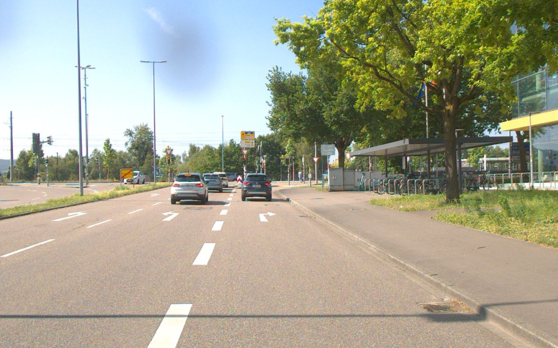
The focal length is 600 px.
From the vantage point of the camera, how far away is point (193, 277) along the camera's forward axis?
8.98 meters

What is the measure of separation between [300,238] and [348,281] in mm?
5871

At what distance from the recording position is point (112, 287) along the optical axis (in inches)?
321

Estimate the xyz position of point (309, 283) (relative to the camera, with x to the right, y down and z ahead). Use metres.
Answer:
(0.43, 1.50, 8.55)

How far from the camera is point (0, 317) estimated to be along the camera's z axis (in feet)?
21.2

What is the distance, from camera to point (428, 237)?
13.2 meters

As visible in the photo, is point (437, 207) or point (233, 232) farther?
point (437, 207)

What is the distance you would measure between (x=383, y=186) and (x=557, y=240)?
78.5ft

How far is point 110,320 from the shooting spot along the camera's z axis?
6.30 metres

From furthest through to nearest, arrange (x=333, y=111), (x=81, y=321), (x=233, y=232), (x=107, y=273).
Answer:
(x=333, y=111) → (x=233, y=232) → (x=107, y=273) → (x=81, y=321)

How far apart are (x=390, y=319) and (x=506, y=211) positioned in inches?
426

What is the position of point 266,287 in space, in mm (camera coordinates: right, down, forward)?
(-171, 1482, 8175)

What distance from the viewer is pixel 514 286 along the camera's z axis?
24.8ft

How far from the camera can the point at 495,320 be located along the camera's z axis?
630cm

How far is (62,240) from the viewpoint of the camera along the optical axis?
1393cm

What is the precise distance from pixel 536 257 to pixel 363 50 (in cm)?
1223

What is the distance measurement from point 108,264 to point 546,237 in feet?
26.6

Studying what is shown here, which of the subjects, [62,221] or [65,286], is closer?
[65,286]

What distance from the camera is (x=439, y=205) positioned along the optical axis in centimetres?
2116

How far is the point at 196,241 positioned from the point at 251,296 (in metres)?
6.34

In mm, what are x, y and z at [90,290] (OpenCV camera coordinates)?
(-2488, 1466, 7933)

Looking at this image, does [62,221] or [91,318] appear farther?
[62,221]

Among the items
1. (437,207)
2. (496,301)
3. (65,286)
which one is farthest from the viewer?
(437,207)
